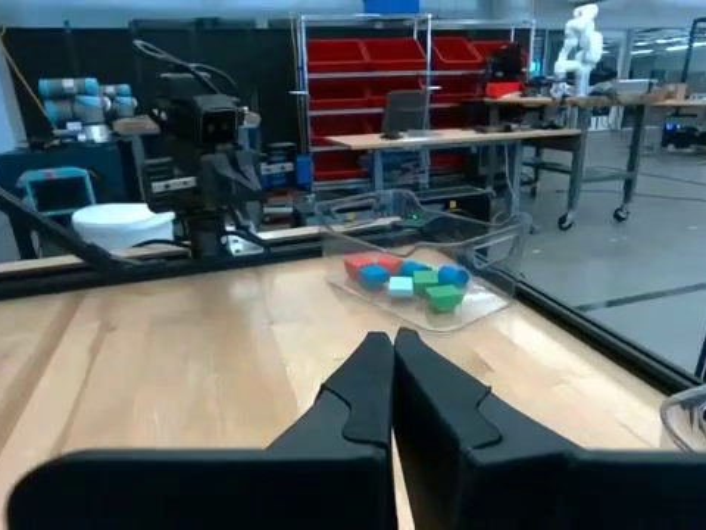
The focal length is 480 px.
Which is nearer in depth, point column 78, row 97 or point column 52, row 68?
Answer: That would be point column 78, row 97.
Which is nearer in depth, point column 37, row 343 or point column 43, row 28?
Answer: That would be point column 37, row 343.
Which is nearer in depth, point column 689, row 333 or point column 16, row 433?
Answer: That would be point column 16, row 433.
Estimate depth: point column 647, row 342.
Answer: It's about 2.13m away.
